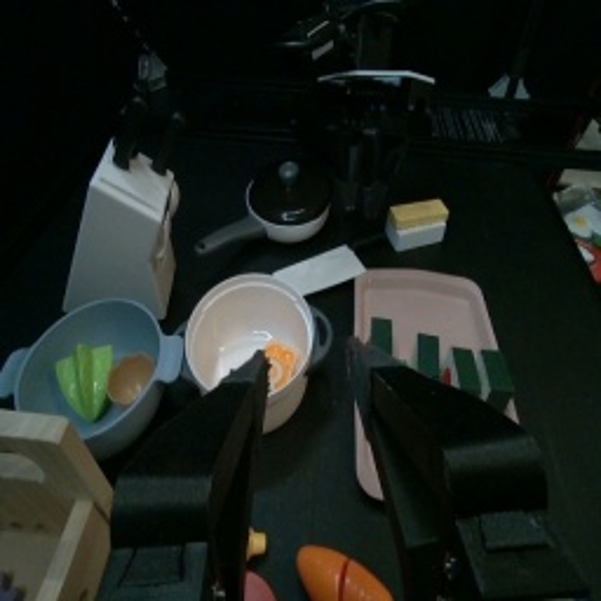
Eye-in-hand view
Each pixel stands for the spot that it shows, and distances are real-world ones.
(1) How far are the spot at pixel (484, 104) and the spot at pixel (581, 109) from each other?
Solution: 16.7 centimeters
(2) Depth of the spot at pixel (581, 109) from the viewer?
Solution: 66.7 centimeters
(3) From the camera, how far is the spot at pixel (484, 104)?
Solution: 69.1 centimeters
